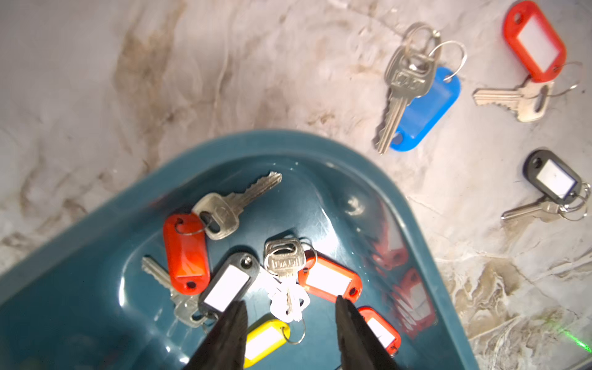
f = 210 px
[request] Actual length of the red tag @ (186, 247), please. Report lengths in inches.
[reply] 1.8 inches
